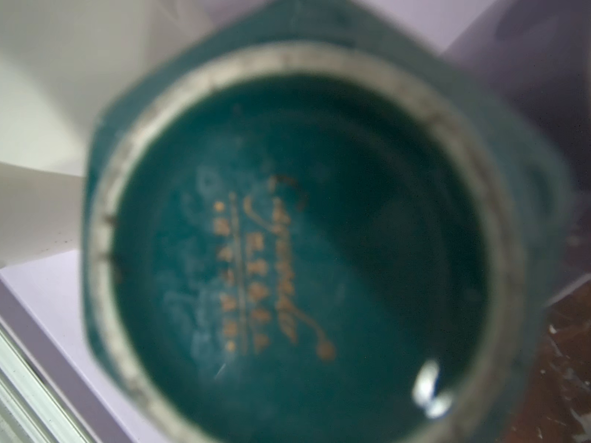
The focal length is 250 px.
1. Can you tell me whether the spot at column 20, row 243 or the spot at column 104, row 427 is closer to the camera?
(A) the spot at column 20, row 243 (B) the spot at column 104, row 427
A
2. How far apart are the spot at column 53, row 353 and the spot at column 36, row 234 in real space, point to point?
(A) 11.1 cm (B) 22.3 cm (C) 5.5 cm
A
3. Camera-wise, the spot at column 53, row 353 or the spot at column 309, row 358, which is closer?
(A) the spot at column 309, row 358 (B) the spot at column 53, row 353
A
